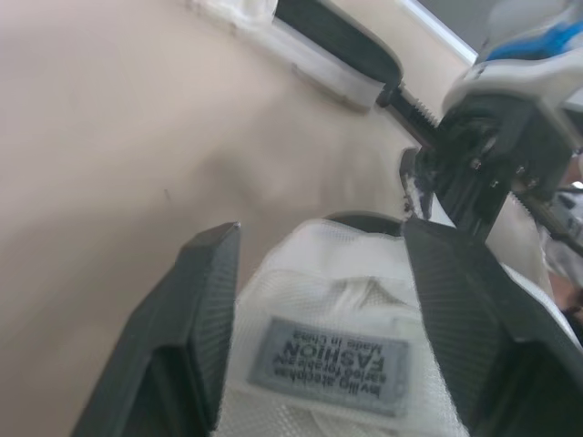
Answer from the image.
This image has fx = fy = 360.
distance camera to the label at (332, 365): 0.086m
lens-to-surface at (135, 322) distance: 0.066m
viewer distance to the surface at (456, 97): 0.174m
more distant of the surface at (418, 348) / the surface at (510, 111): the surface at (510, 111)
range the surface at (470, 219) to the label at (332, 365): 0.114m
